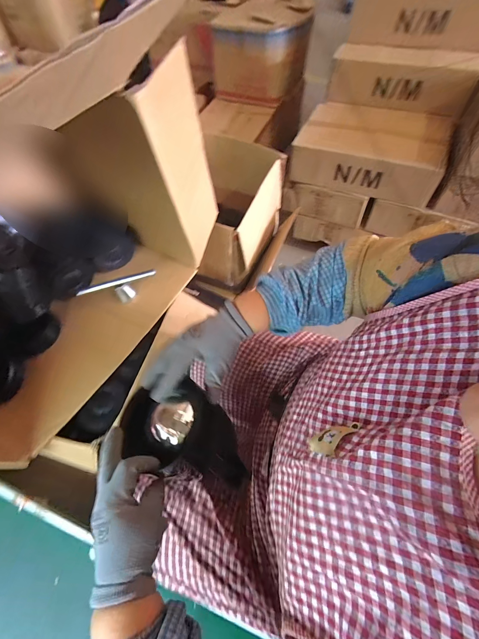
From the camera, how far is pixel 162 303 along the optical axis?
31.40 inches

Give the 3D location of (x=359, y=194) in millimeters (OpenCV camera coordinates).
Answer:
(588, -616, 1367)

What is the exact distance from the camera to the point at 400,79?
1442mm

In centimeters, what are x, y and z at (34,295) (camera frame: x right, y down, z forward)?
(-49.7, -5.8, 67.3)

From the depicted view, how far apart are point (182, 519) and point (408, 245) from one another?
0.49 meters

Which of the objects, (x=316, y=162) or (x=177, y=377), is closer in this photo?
(x=177, y=377)

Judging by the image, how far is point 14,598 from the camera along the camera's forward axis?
443 mm

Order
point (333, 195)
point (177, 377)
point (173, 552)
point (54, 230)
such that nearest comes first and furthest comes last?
1. point (177, 377)
2. point (173, 552)
3. point (54, 230)
4. point (333, 195)

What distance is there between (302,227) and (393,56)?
0.92 meters

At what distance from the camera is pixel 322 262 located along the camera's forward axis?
40.2 cm

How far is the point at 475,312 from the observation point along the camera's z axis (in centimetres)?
22.1

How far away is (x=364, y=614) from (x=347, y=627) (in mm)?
19

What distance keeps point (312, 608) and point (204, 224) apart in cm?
87.7

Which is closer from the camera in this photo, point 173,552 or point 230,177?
point 173,552

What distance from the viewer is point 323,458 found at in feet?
0.79

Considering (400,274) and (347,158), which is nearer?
(400,274)

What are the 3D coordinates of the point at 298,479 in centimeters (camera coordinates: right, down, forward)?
(5.7, 15.6, 27.1)

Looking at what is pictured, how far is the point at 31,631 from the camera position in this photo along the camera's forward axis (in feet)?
1.38

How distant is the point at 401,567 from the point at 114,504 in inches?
10.17

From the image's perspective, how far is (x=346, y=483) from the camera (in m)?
0.22

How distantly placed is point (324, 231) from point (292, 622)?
5.409ft

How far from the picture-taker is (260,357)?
54.7 cm

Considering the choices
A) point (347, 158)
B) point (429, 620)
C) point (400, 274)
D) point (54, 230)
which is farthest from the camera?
point (347, 158)
